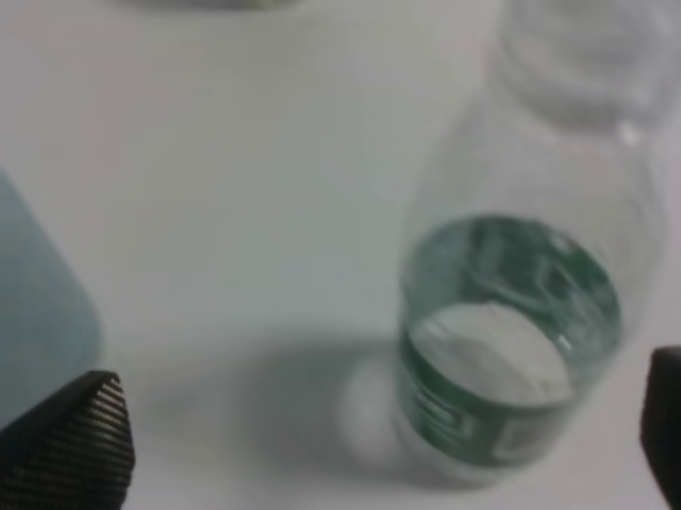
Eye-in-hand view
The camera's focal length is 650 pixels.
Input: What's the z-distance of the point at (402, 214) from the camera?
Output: Measured from the camera, the point at (402, 214) is 29.3 cm away.
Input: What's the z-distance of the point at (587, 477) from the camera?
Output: Measured from the camera, the point at (587, 477) is 21.8 cm away.
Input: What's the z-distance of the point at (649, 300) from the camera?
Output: Measured from the camera, the point at (649, 300) is 26.4 cm away.
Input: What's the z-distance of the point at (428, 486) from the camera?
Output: Measured from the camera, the point at (428, 486) is 21.6 cm away.
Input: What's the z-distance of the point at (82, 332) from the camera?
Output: Measured from the camera, the point at (82, 332) is 25.1 cm away.
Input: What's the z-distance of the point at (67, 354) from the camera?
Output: Measured from the camera, the point at (67, 354) is 24.5 cm away.
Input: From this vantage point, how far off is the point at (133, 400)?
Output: The depth of the point at (133, 400) is 23.5 cm.
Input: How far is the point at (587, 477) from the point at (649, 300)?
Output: Between the point at (587, 477) and the point at (649, 300), the distance is 8.4 cm.
